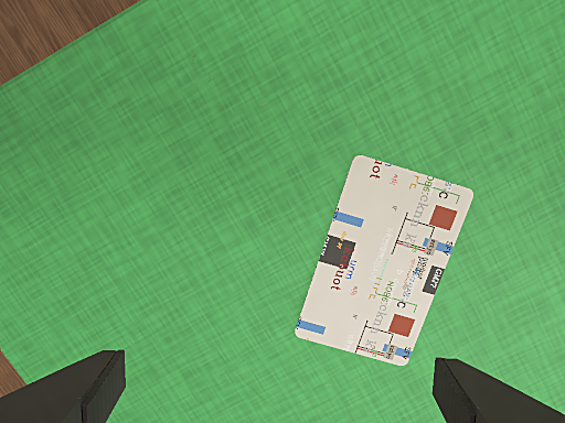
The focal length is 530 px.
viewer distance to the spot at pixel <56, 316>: 23.5 centimeters
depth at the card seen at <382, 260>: 23.0 centimeters
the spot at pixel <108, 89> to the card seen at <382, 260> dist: 13.5 centimeters
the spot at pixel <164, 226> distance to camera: 22.6 centimeters
